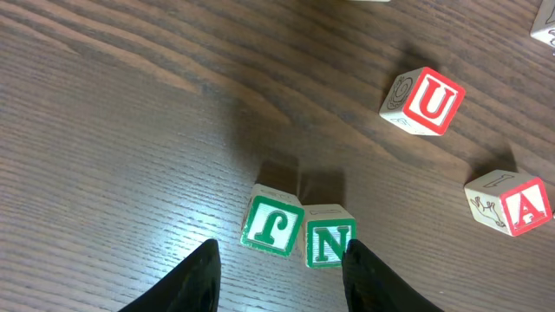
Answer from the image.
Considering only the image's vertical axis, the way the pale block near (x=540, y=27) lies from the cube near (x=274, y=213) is up.
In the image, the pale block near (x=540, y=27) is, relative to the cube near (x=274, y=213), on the right.
